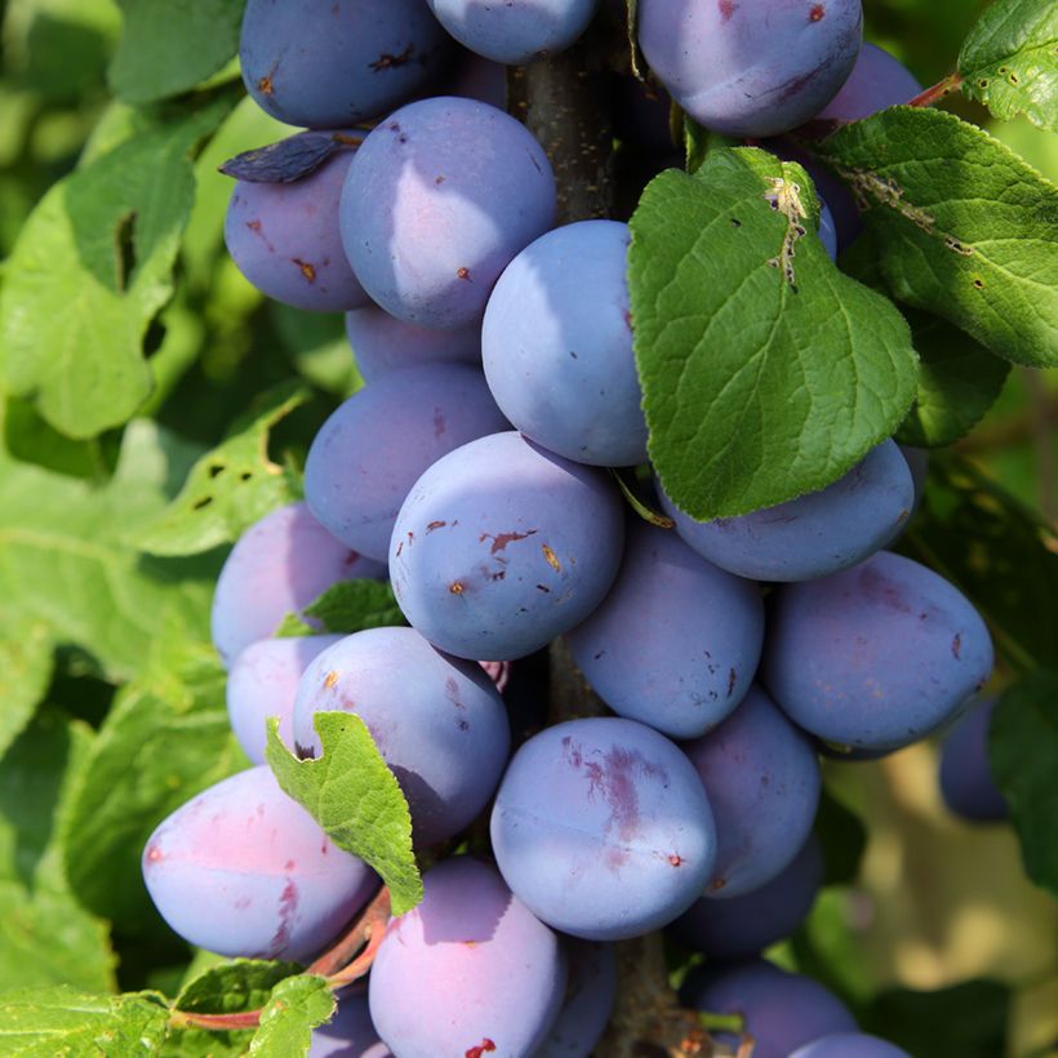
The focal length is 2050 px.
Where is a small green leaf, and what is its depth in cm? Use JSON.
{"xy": [755, 339], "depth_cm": 32.7}
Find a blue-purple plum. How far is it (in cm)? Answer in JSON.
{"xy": [809, 524], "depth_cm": 34.4}
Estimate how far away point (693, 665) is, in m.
0.360
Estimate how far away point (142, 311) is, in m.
0.459
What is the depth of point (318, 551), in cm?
41.1
